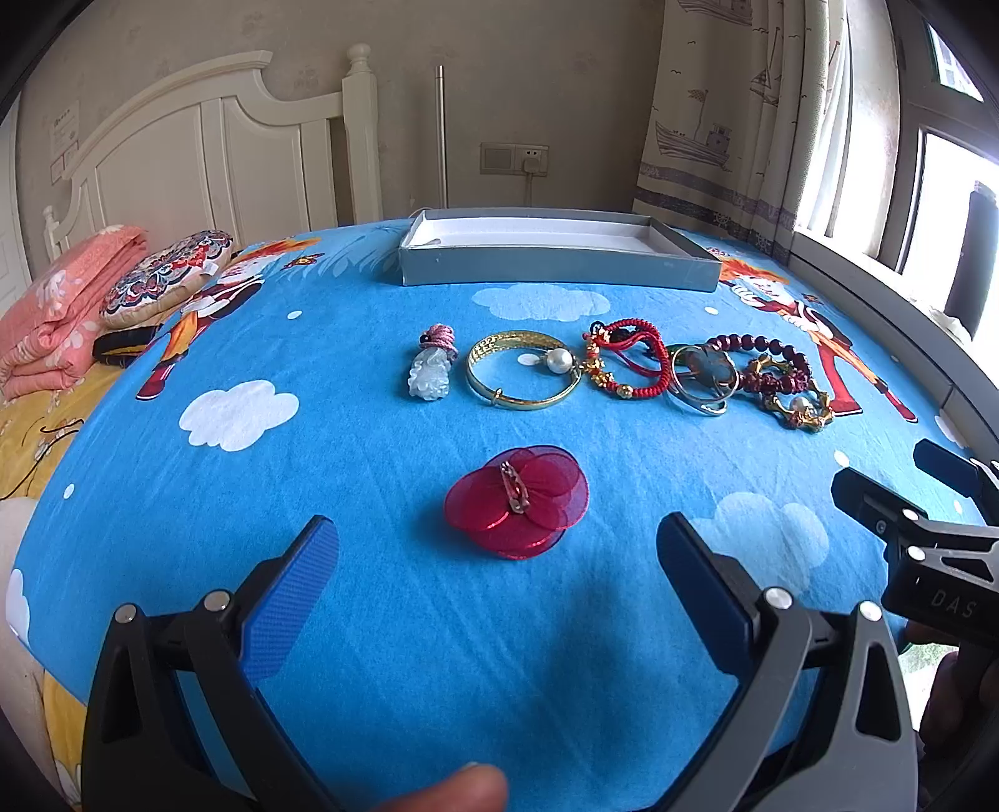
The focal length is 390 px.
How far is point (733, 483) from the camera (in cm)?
15.1
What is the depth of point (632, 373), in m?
0.21
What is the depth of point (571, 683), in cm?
9.4
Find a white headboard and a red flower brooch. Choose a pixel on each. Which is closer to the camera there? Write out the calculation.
White headboard: pixel (268, 159), depth: about 72.3 cm
Red flower brooch: pixel (515, 506), depth: about 12.1 cm
Depths: 12.1 < 72.3
Answer: red flower brooch
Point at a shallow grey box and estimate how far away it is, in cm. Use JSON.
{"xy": [522, 232], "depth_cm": 42.5}
